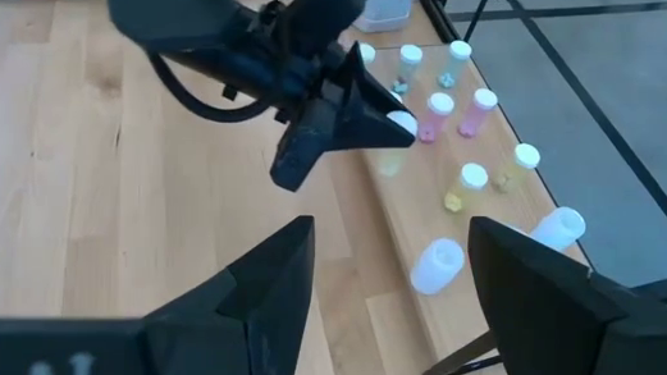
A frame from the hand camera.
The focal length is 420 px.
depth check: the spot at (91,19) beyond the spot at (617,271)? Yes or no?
No
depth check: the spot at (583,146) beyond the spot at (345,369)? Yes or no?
Yes
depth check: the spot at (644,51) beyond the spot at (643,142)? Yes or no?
Yes
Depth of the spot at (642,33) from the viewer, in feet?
7.3 ft.
